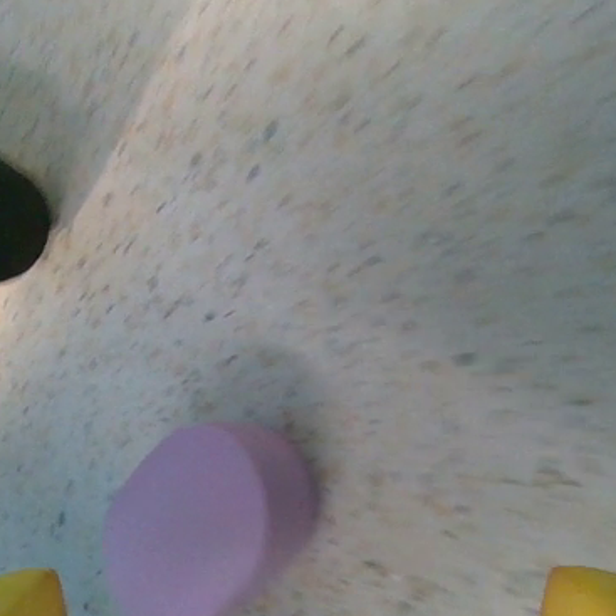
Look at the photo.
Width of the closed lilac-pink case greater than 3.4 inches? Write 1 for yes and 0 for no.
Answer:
0
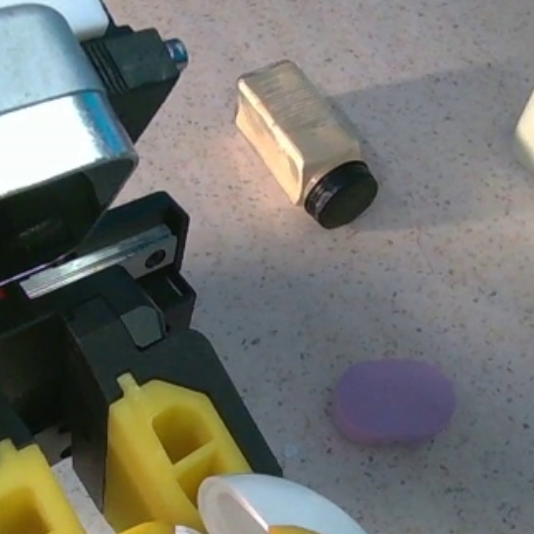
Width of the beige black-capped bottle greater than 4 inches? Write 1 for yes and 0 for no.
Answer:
0
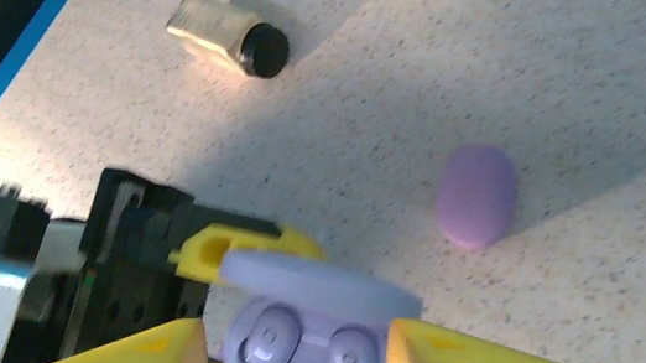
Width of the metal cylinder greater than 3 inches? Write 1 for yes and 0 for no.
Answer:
0
